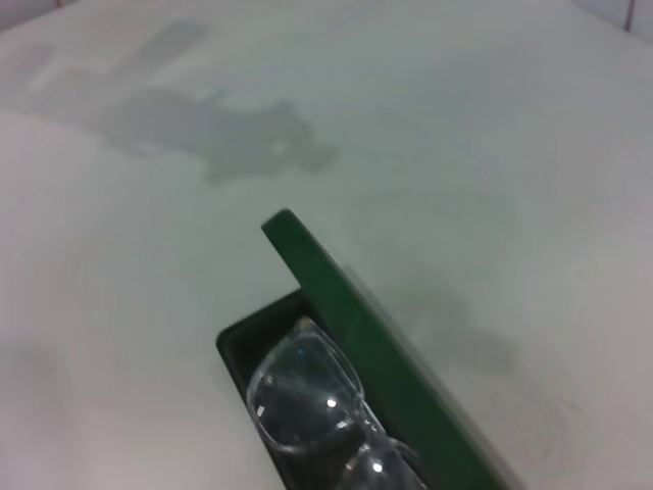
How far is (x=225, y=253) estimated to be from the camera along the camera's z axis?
1.165 ft

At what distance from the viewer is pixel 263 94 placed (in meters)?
0.450

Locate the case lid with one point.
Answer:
(347,317)

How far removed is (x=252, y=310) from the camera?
32.7 cm

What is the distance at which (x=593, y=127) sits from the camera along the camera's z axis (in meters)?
0.381

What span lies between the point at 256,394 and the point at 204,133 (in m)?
0.211

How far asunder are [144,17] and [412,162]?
0.310m

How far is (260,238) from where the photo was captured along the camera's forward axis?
1.178 ft

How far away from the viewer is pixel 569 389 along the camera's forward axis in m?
0.275

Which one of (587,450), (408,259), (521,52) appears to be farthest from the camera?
(521,52)

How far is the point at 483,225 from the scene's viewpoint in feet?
1.124

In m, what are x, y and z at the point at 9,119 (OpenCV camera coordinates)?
(-0.245, -0.096, 0.473)

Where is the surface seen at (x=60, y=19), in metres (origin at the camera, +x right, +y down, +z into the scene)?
(-0.247, -0.206, 0.565)

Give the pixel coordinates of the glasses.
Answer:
(304, 399)

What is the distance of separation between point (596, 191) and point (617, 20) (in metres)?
0.161

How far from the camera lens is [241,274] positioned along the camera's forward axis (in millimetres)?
344

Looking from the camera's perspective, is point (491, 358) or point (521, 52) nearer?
point (491, 358)

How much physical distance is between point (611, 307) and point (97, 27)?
1.565 ft

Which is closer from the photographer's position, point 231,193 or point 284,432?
point 284,432
